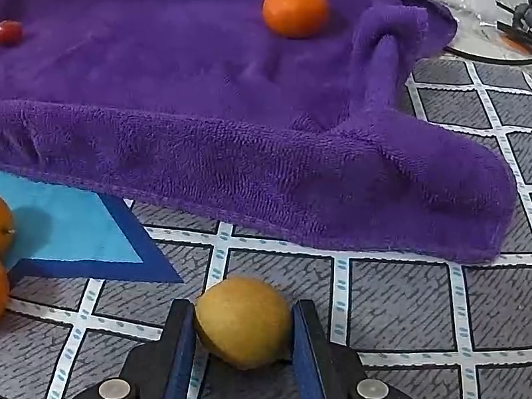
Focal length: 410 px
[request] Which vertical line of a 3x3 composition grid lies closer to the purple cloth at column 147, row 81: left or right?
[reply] left
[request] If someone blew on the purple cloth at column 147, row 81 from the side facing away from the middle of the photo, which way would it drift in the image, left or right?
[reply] right
